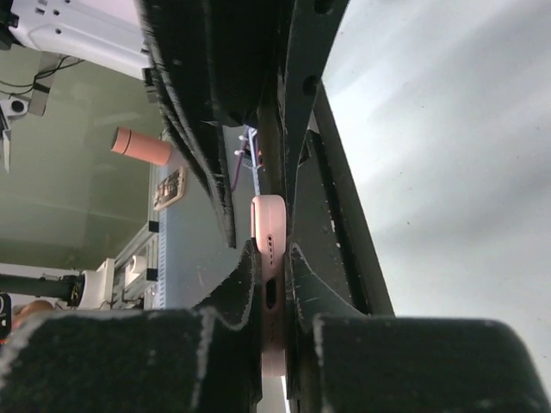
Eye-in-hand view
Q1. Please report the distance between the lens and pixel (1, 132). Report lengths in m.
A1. ~0.590 m

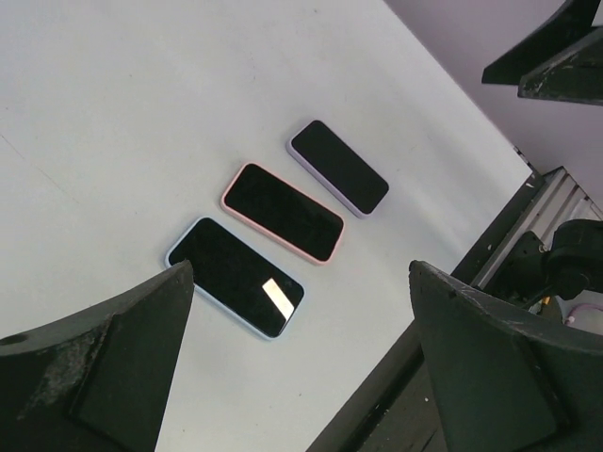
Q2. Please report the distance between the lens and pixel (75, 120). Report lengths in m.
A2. ~0.409 m

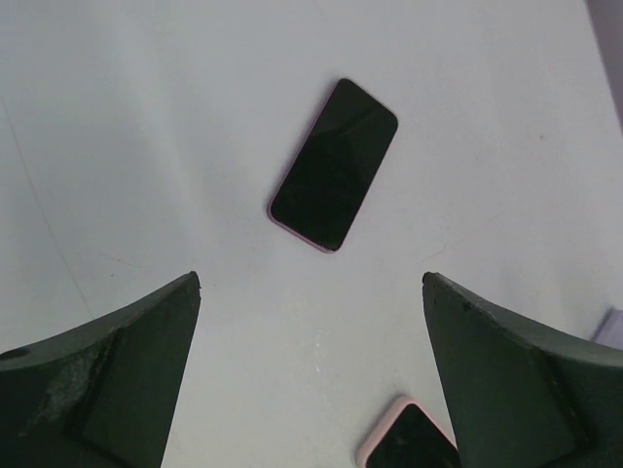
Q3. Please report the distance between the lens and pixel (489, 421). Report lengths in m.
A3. ~0.093 m

